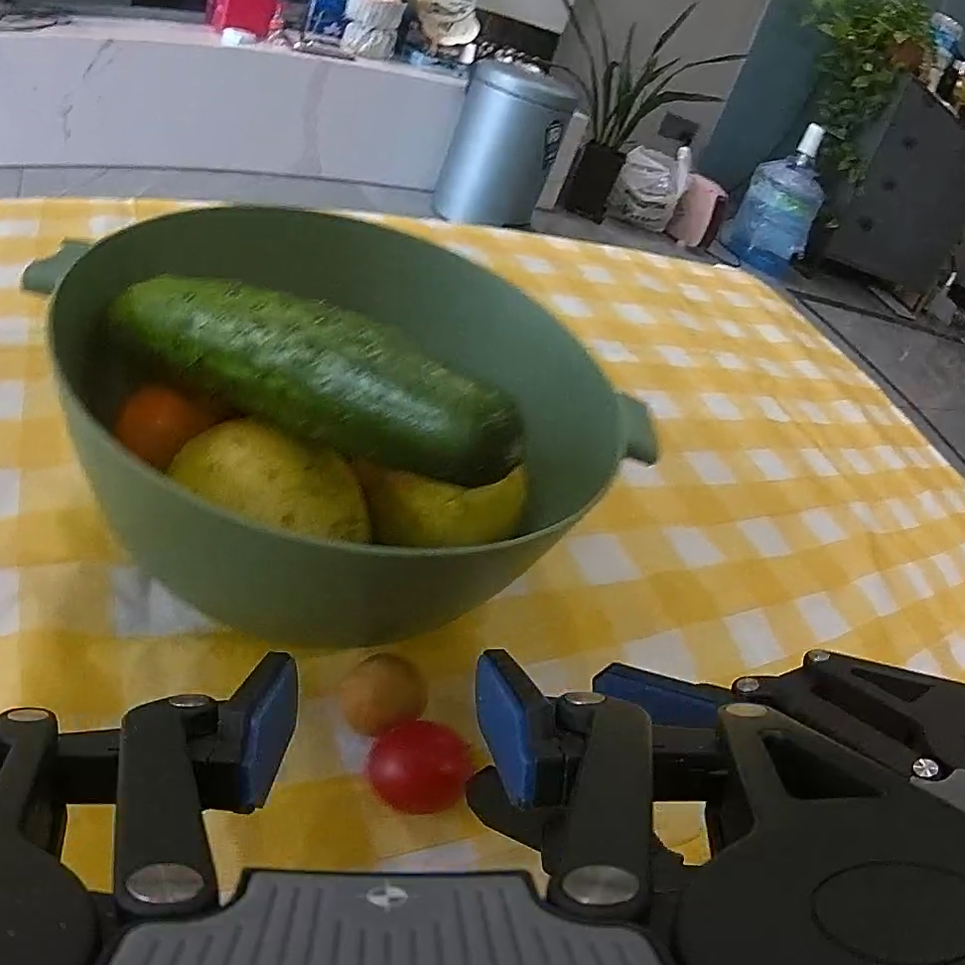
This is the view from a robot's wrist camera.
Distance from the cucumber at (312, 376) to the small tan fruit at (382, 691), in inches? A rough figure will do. ~4 inches
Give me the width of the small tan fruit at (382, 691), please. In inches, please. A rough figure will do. I'd say 1 inch.
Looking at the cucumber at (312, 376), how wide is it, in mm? 38 millimetres or so.
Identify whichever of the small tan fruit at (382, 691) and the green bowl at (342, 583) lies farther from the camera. The small tan fruit is deeper.
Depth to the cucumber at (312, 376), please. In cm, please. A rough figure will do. About 19 centimetres.
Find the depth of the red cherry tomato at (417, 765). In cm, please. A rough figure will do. Maybe 20 centimetres.
